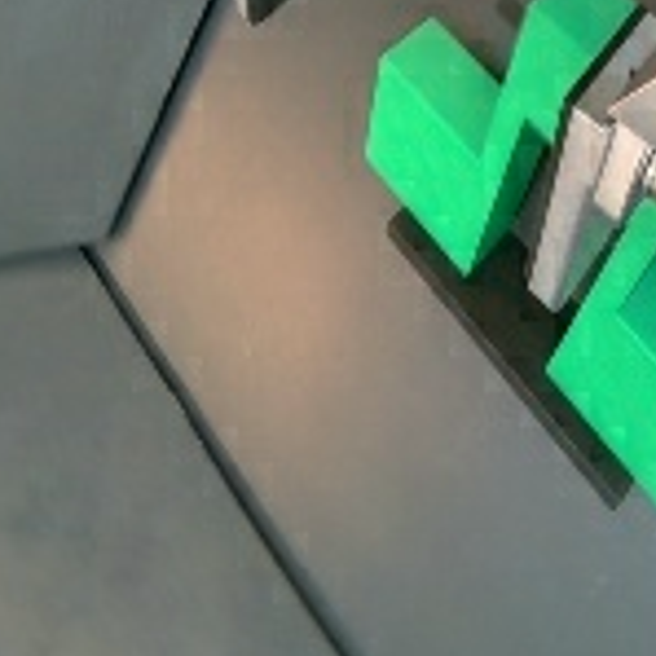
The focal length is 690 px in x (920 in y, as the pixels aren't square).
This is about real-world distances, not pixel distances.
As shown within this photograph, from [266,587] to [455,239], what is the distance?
174 mm

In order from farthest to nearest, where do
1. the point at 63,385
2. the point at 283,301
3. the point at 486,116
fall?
the point at 63,385, the point at 283,301, the point at 486,116

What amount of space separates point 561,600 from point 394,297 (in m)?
0.12

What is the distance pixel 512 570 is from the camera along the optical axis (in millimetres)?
307

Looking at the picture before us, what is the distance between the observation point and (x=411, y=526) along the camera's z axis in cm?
33.1

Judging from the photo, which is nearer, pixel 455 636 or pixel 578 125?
pixel 578 125

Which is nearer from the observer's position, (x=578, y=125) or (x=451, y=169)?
(x=578, y=125)

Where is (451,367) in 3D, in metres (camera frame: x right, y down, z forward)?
(0.057, 0.013, 0.314)

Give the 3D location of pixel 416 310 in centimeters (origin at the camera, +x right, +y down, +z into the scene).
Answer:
(4.1, -0.7, 32.0)

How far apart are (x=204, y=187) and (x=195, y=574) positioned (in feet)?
0.50

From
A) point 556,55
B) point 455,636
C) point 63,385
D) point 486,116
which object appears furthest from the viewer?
point 63,385

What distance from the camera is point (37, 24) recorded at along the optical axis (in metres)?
0.35

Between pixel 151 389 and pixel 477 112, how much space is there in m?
0.23

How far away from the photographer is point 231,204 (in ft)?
1.21

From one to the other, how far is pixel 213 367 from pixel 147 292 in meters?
0.06

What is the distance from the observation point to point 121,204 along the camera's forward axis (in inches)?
16.10

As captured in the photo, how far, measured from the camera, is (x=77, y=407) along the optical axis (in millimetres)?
386

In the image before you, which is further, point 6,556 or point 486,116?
point 6,556

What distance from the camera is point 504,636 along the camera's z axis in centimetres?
31.2

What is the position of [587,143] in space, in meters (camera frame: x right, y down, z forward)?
(0.039, -0.021, 0.099)

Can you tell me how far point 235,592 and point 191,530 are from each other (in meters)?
0.03

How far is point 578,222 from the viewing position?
0.360 feet

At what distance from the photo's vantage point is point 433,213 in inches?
10.74
